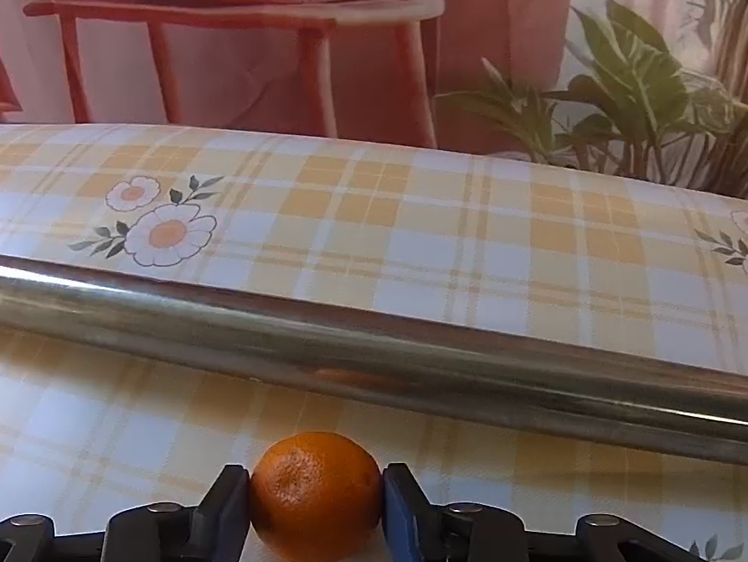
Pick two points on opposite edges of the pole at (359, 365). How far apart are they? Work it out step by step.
Actual size ≈ 2.6 cm
Endpoints: (354, 397), (368, 311)
Apparent size = sqrt((368 - 354)^2 + (397 - 311)^2) = 87 px
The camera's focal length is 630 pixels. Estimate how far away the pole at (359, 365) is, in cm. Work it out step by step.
Depth = focal length * actual size / apparent size = 630 * 2.6 / 87 = 18.8 cm
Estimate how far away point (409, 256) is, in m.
0.239
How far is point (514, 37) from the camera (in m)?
0.494
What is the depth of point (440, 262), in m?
0.236
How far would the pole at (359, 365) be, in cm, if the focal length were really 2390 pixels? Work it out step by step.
Depth = focal length * actual size / apparent size = 2390 * 2.6 / 87 = 71.4 cm
